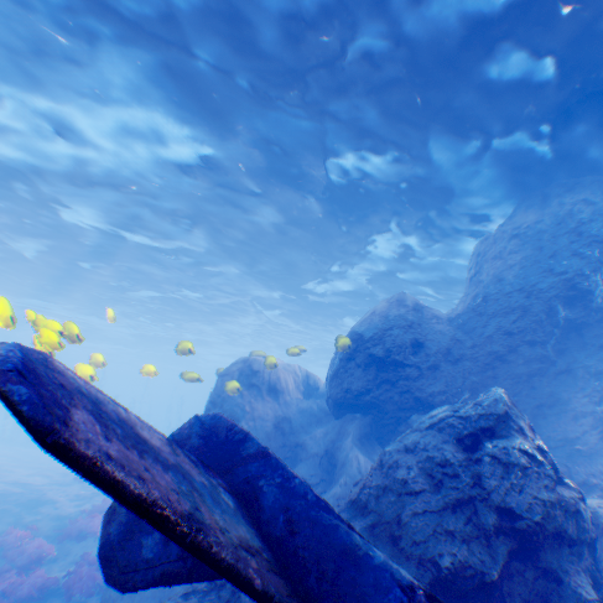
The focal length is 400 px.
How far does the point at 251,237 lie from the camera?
19.5m

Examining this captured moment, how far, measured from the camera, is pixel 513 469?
533 centimetres

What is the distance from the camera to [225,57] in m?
10.2

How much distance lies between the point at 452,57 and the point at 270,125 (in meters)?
5.28

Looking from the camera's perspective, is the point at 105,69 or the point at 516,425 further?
the point at 105,69

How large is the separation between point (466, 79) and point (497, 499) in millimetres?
9482

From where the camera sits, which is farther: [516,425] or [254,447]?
[516,425]

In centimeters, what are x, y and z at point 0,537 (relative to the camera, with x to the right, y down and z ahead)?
(-1080, 859, 1450)

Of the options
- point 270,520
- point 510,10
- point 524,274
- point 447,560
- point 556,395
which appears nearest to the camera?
point 270,520

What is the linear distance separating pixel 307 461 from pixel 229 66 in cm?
1118

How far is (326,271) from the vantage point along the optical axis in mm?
22549

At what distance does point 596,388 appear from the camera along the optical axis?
10.4m

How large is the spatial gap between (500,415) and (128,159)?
14.4 meters

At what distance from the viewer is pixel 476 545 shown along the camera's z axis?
4913 mm

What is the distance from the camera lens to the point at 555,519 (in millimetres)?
5267

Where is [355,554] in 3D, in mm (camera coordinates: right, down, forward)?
(432, 1992, 2965)

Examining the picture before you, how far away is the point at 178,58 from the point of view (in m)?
10.5

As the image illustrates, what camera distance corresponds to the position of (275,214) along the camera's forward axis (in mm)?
17187

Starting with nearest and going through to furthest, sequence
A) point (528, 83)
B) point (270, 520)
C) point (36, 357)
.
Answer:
point (36, 357) → point (270, 520) → point (528, 83)

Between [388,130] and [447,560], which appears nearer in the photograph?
[447,560]

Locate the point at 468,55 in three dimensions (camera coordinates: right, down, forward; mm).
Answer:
(3852, -5592, 9217)

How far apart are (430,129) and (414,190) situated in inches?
117

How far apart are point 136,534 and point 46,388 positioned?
2.74 m
